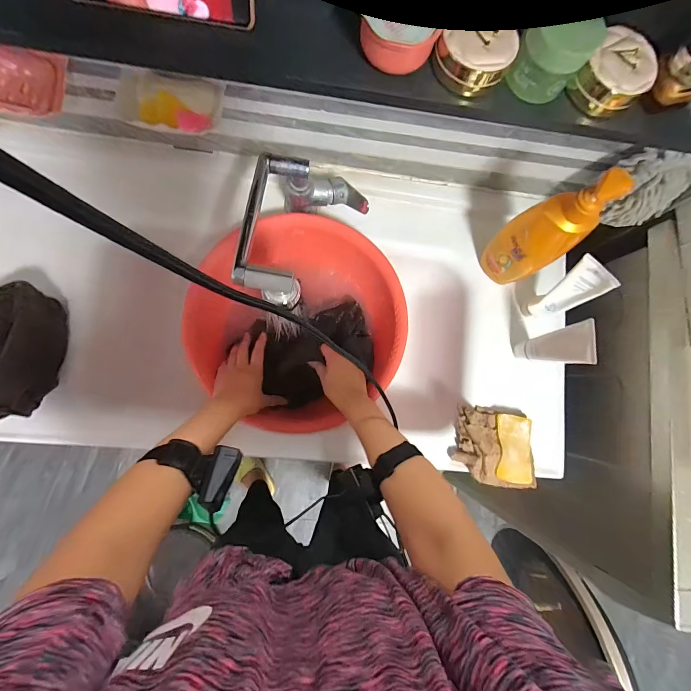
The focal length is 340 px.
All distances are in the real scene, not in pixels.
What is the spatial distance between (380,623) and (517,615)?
0.104 m

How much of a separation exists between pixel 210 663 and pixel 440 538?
0.225 metres

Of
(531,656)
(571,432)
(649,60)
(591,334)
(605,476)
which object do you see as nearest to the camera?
(531,656)

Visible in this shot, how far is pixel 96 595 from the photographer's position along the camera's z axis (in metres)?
0.258

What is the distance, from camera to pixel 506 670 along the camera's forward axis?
210 mm

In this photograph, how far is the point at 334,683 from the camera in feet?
0.759

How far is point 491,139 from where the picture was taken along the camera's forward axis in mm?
494

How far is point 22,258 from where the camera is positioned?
54.1 centimetres

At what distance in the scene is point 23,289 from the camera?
1.610 ft

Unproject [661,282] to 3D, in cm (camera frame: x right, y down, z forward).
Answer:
(48.2, -9.6, 51.6)

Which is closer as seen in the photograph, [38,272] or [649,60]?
[649,60]

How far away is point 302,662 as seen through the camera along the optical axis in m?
0.259

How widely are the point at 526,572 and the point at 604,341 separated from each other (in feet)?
2.439

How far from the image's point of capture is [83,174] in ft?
1.863

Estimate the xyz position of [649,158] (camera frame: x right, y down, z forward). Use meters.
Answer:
(0.411, -0.253, 0.456)

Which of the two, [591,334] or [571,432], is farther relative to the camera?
[571,432]

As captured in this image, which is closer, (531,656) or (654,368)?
(531,656)

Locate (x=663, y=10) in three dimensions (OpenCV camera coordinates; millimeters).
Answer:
(355, -373, 376)

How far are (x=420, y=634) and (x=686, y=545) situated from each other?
46.9cm

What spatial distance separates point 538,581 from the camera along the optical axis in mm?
937

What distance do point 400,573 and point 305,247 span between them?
20.17 inches

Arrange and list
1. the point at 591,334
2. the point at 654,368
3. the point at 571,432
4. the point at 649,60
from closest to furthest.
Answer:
the point at 649,60 → the point at 591,334 → the point at 654,368 → the point at 571,432

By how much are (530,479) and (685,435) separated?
0.700ft
